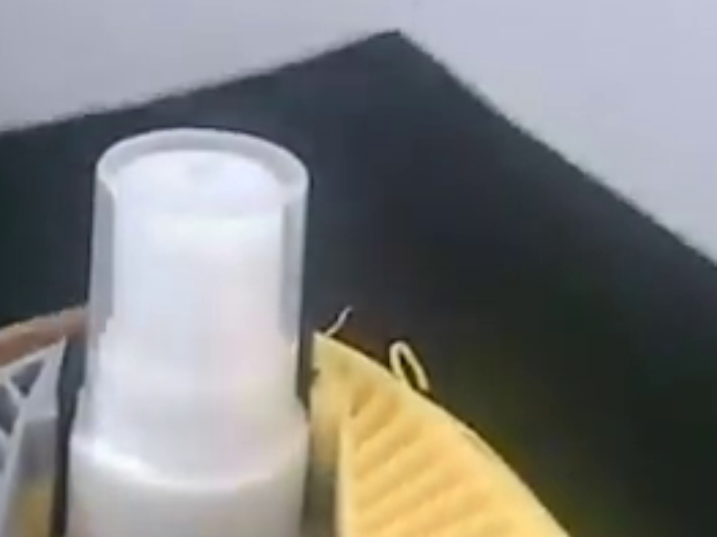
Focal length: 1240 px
How far is the surface at 508,374 from me, looking through this camera? Give it in centimetres.

55.4 cm

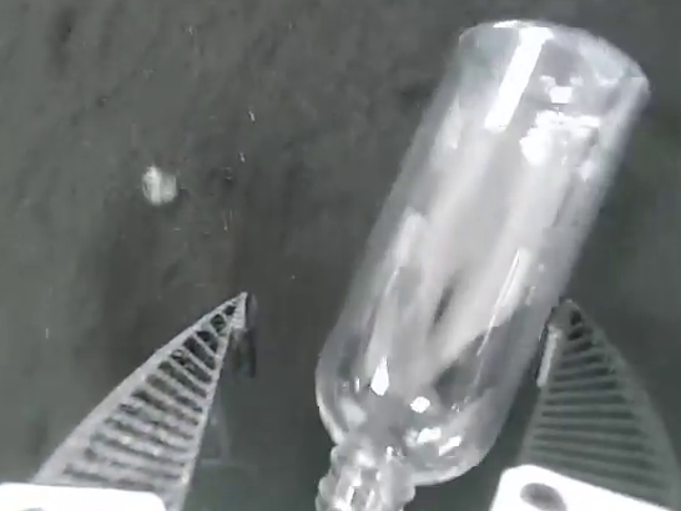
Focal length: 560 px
How far is the surface at 241,438 from me, looking through this camera? Give it in centimetres.

15.9 cm

